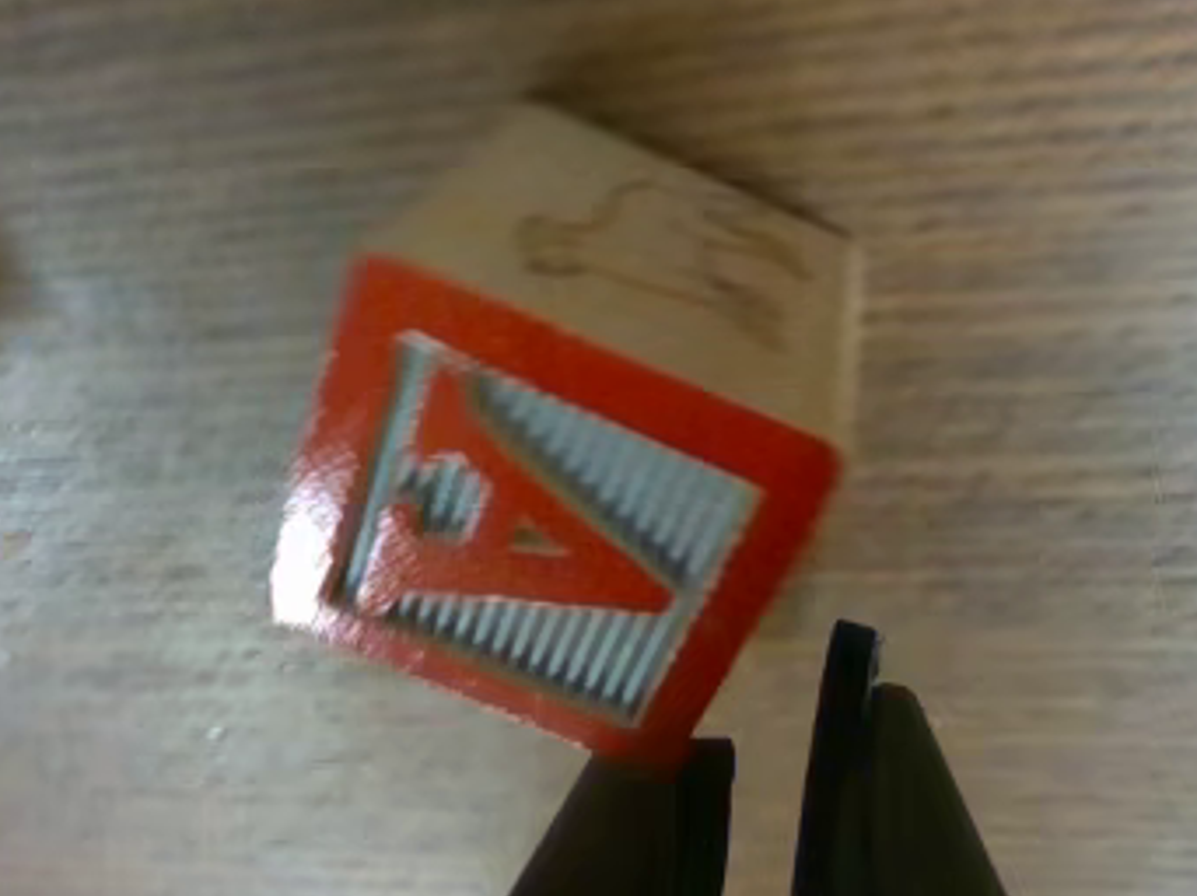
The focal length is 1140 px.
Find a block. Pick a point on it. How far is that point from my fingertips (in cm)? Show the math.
Where the fingertips would meet: pixel (691, 764), depth ≈ 9.5 cm
Block: pixel (575, 442), depth ≈ 7.1 cm
Ahead = object depth - fingertip depth = 7.1 - 9.5 = -2.4 cm
Right of the fingertips ≈ -0.7 cm
Down from the fingertips ≈ -2.9 cm
Straight-line distance = √(ahead² + right² + down²) = √((-2.4)² + (-0.7)² + (-2.9)²) = 3.8 cm
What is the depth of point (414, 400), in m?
0.072
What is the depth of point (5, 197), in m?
0.100
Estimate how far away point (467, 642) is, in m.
0.077
